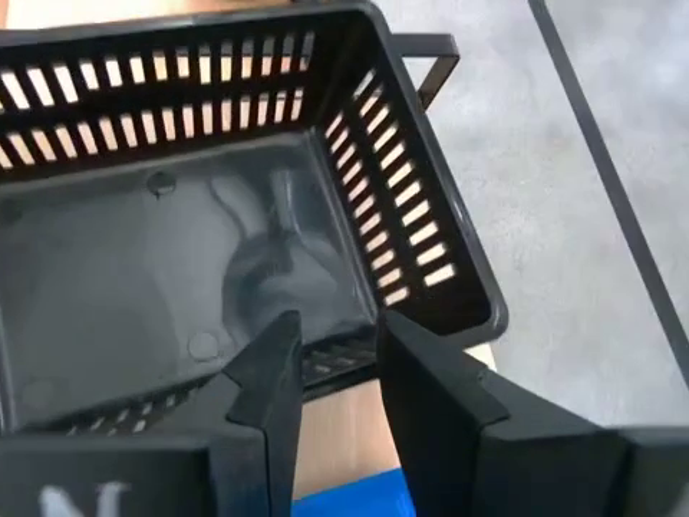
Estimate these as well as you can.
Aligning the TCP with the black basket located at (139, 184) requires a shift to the left.
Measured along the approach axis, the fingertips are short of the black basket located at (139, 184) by 23.3 centimeters.
